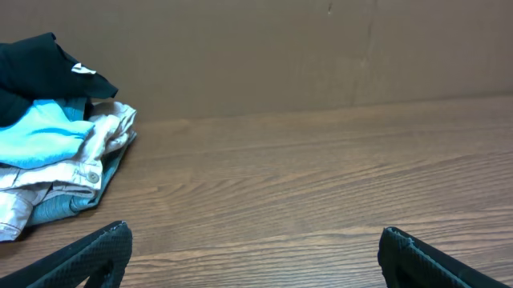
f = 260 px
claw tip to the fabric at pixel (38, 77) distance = 14.6 in
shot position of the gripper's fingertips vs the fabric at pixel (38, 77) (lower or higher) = lower
